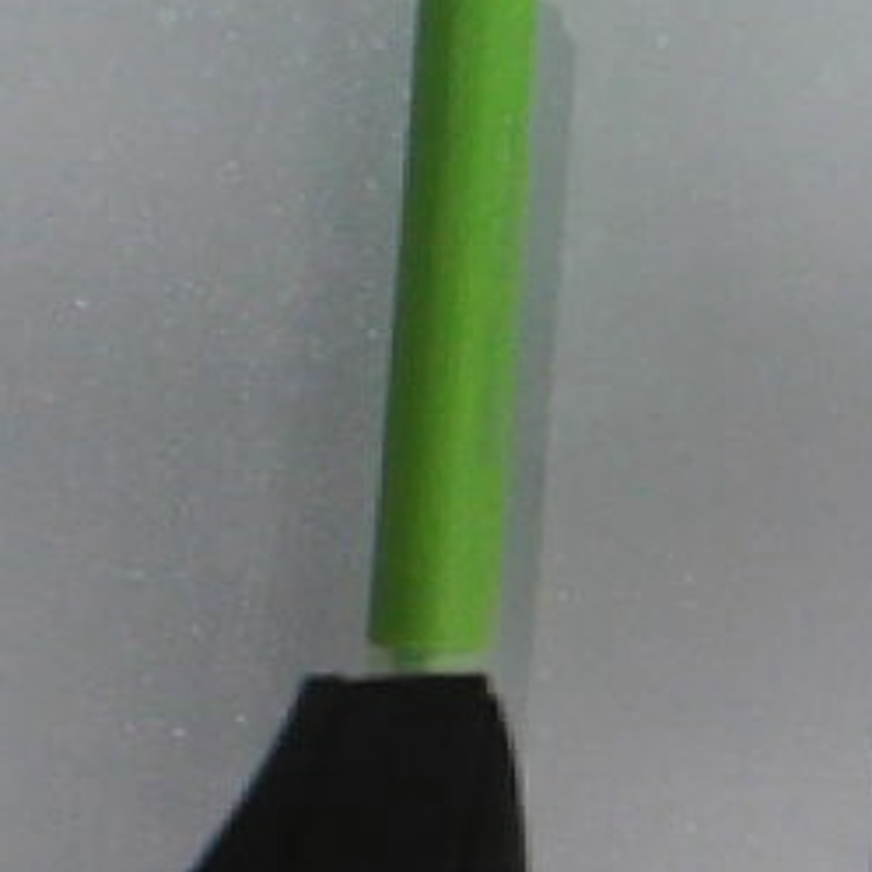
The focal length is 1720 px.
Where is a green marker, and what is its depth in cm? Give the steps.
Pixel: (453, 351)
Endpoints: (396, 283), (518, 292)
Size in pixels = √((518 - 396)² + (292 - 283)²) = 122 px
Real size ≈ 1.6 cm
Distance = focal length · real size / size in pixels = 1720 · 1.6 / 122 = 22.6 cm
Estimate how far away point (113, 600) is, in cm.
23.0
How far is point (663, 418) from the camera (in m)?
0.23
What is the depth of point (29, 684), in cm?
22.9
